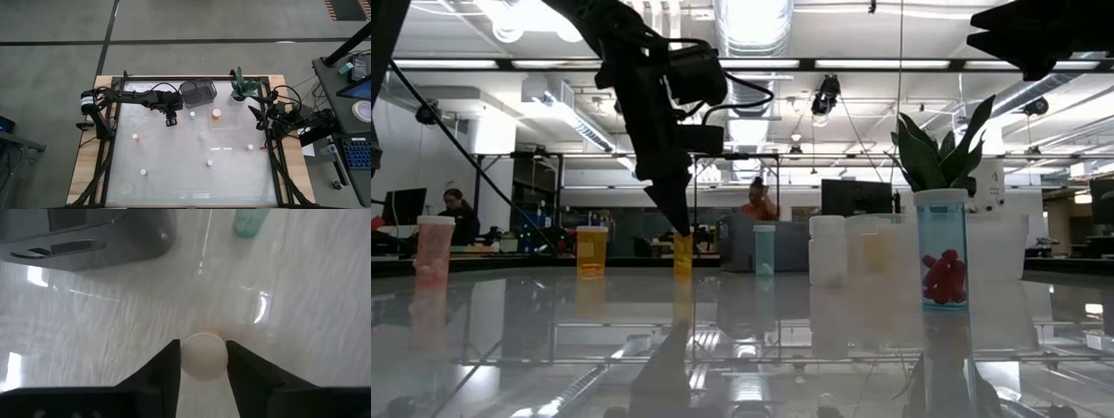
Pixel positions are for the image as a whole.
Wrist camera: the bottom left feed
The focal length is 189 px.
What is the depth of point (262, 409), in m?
0.065
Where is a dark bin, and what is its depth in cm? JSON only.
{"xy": [87, 235], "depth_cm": 9.7}
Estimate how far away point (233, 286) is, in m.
0.158
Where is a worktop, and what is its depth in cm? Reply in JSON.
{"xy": [301, 313], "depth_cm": 15.0}
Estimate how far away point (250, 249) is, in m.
0.155
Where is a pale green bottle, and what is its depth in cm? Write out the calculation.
Position in the image: (250, 222)
Opposite edges: (233, 224), (262, 224)
Size in the image = 262 − 233 = 29 px
Actual size ≈ 2.2 cm
Depth = focal length × actual size ÷ size in the image = 189 × 2.2 ÷ 29 = 14.3 cm
